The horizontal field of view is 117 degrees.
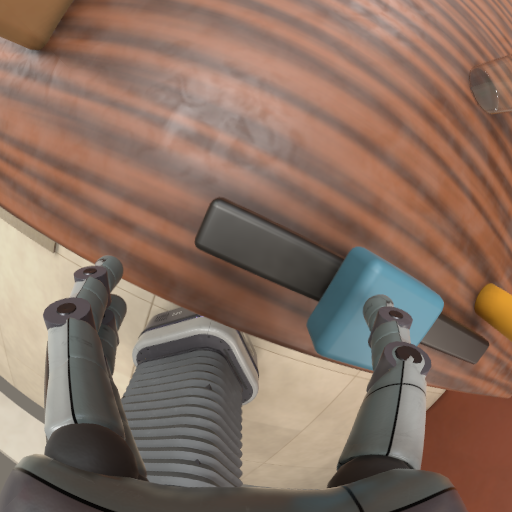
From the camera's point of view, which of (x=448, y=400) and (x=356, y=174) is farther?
(x=448, y=400)

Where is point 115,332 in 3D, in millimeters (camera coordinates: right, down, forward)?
(-68, 37, 104)

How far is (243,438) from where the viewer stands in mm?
1467

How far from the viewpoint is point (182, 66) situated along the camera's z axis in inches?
7.86

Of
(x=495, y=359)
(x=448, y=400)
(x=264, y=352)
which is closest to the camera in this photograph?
(x=495, y=359)

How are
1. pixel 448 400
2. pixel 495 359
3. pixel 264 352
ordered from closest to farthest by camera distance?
pixel 495 359, pixel 264 352, pixel 448 400

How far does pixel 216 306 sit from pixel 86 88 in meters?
0.304

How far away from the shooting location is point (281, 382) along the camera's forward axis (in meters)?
1.279

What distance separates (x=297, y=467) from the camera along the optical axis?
167.6cm

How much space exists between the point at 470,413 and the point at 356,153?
7.125 feet

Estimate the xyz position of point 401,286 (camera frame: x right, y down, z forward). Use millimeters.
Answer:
(108, 23, 164)

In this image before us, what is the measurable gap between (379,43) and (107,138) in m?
0.326

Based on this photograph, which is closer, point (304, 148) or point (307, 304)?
point (304, 148)

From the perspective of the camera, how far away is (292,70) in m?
0.205

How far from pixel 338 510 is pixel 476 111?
421 millimetres

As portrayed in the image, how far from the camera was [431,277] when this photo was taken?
282 mm

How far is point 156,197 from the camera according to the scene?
242 millimetres

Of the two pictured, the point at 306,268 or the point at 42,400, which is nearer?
the point at 306,268

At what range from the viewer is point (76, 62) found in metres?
0.183

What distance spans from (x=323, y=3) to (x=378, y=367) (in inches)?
13.50

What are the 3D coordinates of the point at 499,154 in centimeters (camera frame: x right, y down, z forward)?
(36.5, -15.2, 22.7)

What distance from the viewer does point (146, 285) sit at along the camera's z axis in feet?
0.895

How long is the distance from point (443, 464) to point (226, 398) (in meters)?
1.927
